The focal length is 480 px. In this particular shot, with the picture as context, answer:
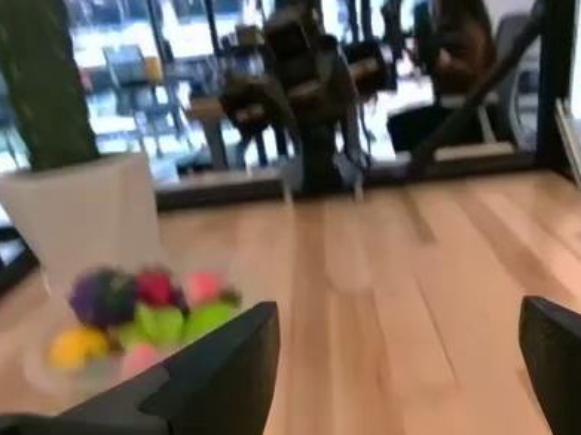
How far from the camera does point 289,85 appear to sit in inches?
21.94

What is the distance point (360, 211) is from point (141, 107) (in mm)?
3982

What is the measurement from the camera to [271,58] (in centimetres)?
56.1

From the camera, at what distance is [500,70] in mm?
698

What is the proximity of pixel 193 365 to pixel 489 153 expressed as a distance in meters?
0.830

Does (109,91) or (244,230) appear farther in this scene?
(109,91)

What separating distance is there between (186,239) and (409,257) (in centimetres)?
30.2

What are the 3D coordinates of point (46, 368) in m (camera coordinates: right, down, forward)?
(-0.170, 0.107, 0.357)

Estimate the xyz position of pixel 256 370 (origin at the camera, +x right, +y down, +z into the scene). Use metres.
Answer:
(-0.006, 0.028, 0.089)

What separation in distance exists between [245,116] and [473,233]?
0.300 metres

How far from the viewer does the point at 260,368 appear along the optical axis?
0.091 metres

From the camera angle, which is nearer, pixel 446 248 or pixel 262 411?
pixel 262 411

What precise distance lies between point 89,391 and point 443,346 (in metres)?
0.254

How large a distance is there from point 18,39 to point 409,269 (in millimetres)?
418

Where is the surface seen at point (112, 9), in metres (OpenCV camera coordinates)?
(-1.390, -1.645, 4.069)

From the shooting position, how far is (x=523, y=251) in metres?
0.490

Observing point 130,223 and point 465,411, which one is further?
point 130,223

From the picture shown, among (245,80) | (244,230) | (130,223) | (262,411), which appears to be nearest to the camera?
(262,411)

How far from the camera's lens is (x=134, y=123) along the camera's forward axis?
433.6cm

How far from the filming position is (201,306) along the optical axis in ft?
1.287

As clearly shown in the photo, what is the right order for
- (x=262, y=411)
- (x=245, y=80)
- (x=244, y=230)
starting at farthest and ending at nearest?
(x=244, y=230) → (x=245, y=80) → (x=262, y=411)

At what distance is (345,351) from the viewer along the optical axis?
1.250 ft

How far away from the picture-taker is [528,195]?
643 millimetres
